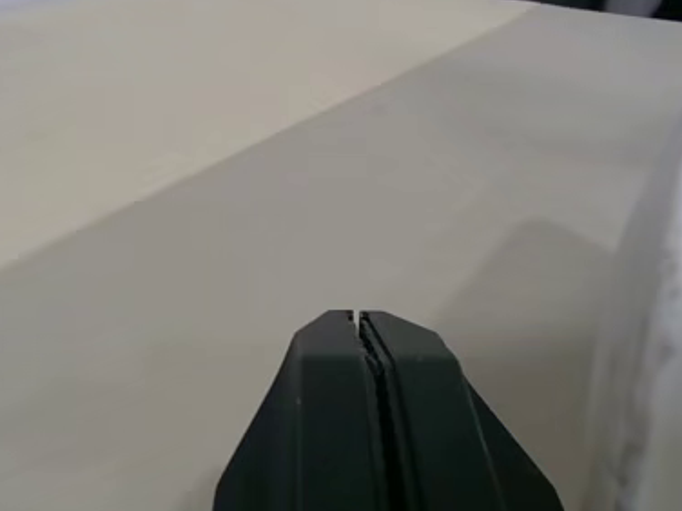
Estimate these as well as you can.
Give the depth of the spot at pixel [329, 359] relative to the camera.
approximately 7.6 centimetres

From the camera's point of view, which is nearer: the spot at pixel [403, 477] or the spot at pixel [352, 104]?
the spot at pixel [403, 477]

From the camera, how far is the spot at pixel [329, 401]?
approximately 6.9 centimetres

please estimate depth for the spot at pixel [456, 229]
approximately 27.8 centimetres

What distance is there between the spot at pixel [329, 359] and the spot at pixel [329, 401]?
approximately 0.7 centimetres

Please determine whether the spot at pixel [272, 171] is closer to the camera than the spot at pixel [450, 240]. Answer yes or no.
no

